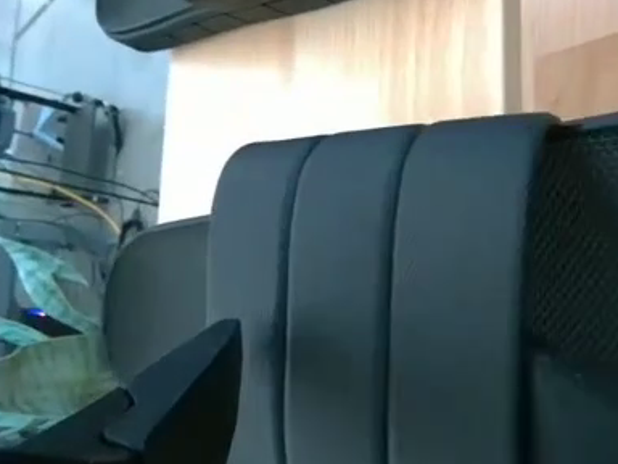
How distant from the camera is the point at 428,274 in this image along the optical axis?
3.75 inches

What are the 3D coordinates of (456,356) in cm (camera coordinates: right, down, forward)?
(2.6, 2.2, 9.1)

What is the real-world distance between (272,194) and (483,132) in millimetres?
47

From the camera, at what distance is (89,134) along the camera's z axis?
271.7 centimetres

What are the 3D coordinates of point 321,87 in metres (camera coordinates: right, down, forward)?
(0.004, -0.053, 0.192)

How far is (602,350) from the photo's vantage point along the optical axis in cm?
9.5

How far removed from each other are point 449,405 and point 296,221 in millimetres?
48

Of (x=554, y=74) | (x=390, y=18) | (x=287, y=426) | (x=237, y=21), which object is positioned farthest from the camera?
(x=554, y=74)

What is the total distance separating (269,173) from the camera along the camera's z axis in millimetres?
119

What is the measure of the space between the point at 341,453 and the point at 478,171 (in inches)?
2.41

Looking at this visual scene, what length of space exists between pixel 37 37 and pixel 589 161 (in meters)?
4.441

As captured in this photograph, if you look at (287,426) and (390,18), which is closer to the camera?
(287,426)

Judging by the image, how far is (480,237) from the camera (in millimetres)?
90

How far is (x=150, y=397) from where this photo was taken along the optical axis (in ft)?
0.226

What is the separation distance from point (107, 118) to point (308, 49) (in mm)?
2716

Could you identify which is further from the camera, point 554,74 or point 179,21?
point 554,74

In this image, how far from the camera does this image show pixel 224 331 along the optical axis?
9.6 centimetres

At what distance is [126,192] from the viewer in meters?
2.464

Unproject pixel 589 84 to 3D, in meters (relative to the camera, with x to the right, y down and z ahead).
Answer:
(0.143, -0.075, 0.267)

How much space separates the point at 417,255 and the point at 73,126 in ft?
10.111

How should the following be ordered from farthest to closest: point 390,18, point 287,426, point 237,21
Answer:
point 237,21
point 390,18
point 287,426

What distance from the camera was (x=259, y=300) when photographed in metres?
0.117

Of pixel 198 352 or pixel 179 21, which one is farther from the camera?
pixel 179 21
